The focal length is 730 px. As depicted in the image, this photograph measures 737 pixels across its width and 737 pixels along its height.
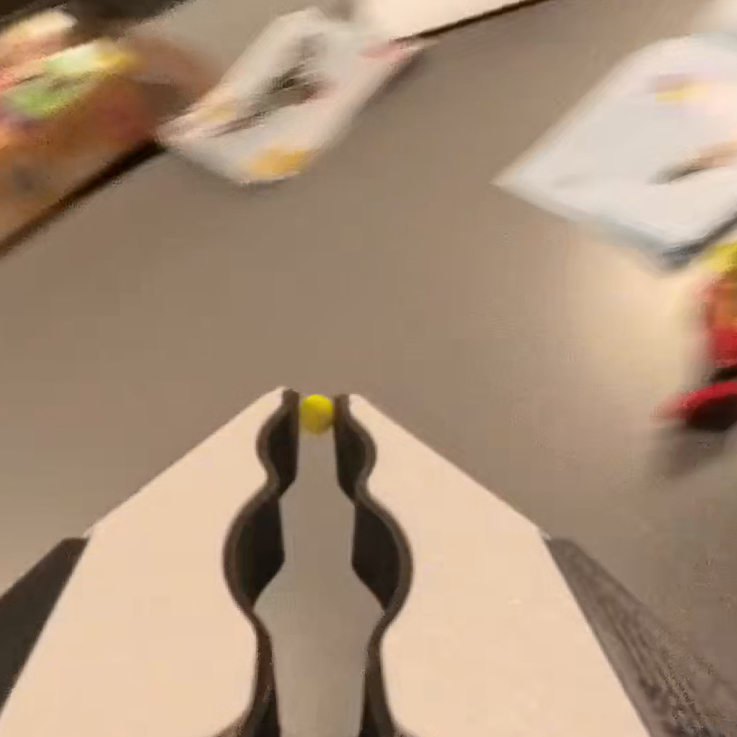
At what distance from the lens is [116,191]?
469 millimetres

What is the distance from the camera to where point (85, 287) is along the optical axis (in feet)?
1.358

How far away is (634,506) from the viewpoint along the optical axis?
0.266 meters

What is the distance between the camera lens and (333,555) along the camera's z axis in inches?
10.84

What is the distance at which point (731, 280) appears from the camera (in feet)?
0.968

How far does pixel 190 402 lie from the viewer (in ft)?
1.121

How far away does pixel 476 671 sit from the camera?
0.244 ft

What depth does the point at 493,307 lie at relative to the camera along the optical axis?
13.53 inches
